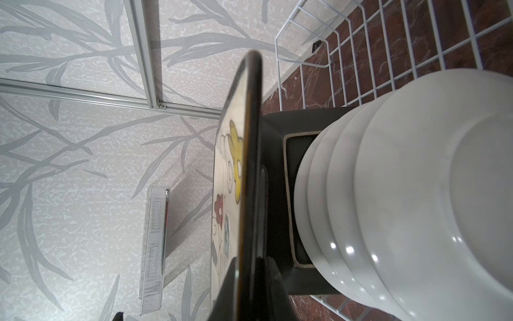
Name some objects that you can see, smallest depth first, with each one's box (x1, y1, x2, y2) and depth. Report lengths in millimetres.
1. white plate: [312, 93, 410, 321], 148 mm
2. white plate: [307, 105, 376, 306], 167 mm
3. white plate: [294, 124, 369, 305], 185 mm
4. white wire dish rack: [275, 0, 513, 109], 359 mm

